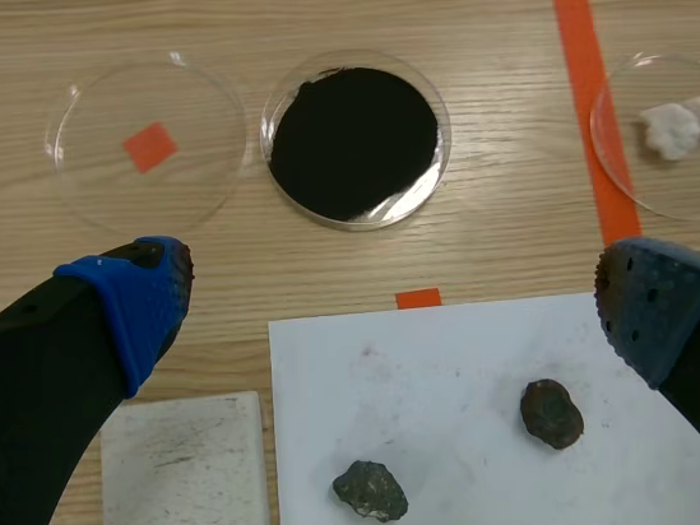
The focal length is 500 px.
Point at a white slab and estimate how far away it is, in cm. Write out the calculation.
Location: (181, 478)
Edges: (102, 480), (266, 475)
Size in the image = √((266 − 102)² + (480 − 475)²) = 164 px
Real size ≈ 6.3 cm
Depth = focal length × real size / size in the image = 500 × 6.3 / 164 = 19.2 cm
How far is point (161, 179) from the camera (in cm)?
23.5
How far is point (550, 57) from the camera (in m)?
0.259
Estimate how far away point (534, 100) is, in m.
0.253
